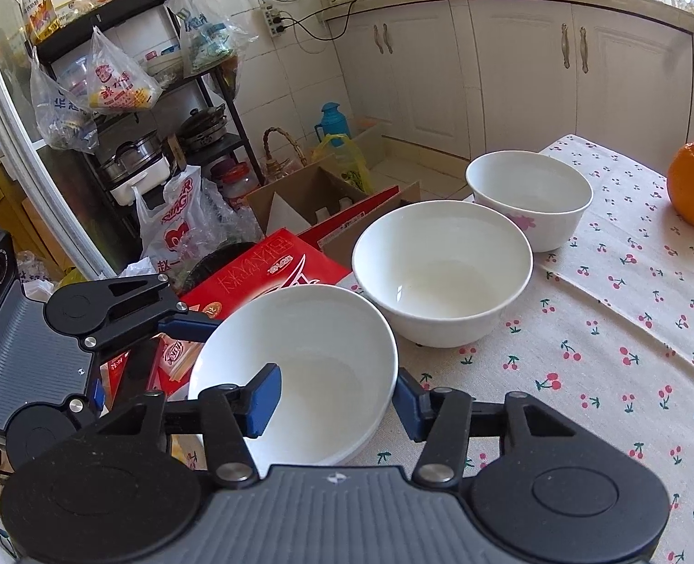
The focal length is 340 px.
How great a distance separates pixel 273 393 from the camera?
0.409ft

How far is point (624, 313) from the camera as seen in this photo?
0.630ft

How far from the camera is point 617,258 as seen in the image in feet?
0.750

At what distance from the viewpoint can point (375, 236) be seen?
0.768 feet

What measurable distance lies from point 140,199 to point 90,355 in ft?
3.397

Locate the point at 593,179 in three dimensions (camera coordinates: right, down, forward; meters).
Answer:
(0.289, -0.122, 0.311)

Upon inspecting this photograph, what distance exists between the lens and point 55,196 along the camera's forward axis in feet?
1.885

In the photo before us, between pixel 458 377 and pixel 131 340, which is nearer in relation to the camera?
pixel 131 340

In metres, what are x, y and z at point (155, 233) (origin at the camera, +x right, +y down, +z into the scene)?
(-0.643, -0.169, 1.021)

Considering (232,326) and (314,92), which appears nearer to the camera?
(232,326)

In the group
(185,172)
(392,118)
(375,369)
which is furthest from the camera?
(392,118)

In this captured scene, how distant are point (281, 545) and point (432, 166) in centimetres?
163.7

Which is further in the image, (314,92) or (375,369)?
(314,92)

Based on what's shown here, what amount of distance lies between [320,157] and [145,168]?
0.640 m

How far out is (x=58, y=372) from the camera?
12.0cm

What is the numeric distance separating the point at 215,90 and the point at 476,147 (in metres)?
1.101

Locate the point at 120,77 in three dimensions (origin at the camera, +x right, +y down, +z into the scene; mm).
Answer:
(-689, -642, 743)

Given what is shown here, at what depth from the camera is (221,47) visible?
0.854m

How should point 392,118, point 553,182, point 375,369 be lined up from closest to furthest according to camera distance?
point 375,369
point 553,182
point 392,118

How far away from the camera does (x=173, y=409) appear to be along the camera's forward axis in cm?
8.6

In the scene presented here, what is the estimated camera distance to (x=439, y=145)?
140.8 centimetres

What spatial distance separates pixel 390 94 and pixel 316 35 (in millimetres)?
497

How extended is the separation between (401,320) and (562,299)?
0.451 ft
